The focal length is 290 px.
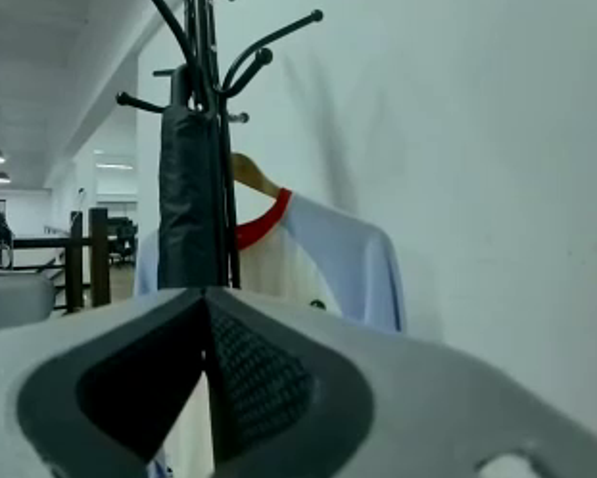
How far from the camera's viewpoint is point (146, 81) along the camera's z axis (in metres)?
1.23

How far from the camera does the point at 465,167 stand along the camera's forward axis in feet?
1.59

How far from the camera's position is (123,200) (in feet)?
16.34

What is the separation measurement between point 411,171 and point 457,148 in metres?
0.09

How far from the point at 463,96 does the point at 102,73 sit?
2469 millimetres

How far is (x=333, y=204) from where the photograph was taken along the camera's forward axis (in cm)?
65.8

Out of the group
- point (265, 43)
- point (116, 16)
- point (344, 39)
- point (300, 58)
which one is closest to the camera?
point (265, 43)

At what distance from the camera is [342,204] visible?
64.2 centimetres

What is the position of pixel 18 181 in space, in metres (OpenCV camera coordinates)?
(-5.289, -0.714, 3.860)

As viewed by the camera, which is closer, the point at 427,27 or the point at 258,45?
the point at 258,45

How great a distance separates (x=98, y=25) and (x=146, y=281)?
2.82 metres

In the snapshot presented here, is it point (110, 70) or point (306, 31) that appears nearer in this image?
point (306, 31)

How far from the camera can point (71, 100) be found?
261.4cm

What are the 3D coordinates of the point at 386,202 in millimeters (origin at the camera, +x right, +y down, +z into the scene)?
(172, -65, 583)

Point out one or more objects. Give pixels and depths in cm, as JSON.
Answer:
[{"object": "umbrella", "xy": [189, 196], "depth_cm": 31.1}]

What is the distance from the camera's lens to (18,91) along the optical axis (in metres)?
2.81

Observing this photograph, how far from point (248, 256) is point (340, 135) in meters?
0.34

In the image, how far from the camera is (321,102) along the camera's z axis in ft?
2.06
